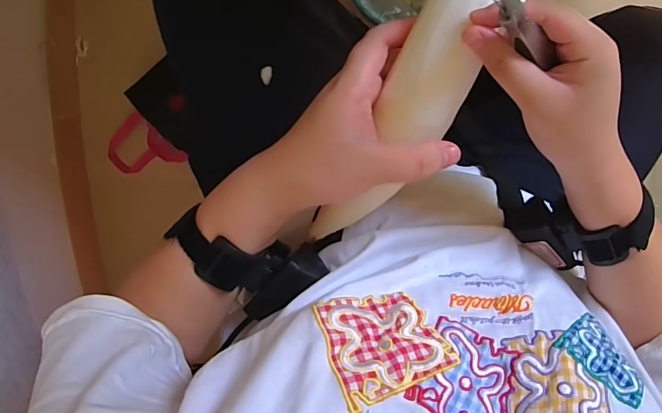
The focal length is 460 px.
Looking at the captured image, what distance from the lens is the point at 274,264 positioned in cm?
32.9

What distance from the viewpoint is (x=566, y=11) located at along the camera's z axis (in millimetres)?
214

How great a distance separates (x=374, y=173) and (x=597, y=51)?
5.79 inches

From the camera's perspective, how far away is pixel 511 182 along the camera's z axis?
38.8 centimetres

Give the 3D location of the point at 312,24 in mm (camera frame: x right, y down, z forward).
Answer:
(-19, -187, 450)

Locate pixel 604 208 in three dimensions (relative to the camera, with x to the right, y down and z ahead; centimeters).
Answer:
(17.7, 0.8, 26.3)

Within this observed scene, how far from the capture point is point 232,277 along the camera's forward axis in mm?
318

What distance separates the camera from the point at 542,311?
26.0cm

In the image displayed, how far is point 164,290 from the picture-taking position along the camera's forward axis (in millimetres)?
314

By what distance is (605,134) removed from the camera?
234mm

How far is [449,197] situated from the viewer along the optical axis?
34.9cm

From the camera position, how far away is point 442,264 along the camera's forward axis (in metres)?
0.30

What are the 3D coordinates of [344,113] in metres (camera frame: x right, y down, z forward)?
(0.008, -0.054, 0.266)

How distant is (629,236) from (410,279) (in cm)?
15.7
